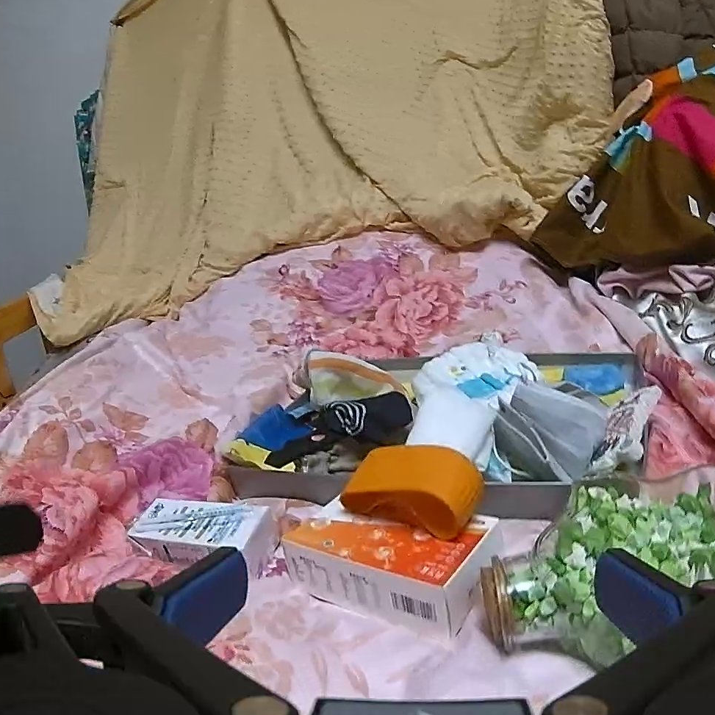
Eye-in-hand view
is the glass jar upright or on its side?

The glass jar is lying on its side.

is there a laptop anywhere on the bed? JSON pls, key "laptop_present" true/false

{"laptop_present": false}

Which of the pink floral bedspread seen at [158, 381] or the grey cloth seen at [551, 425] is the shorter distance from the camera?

the grey cloth

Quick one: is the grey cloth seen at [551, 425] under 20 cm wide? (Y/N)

Y

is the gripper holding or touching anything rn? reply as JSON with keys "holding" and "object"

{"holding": false, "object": null}

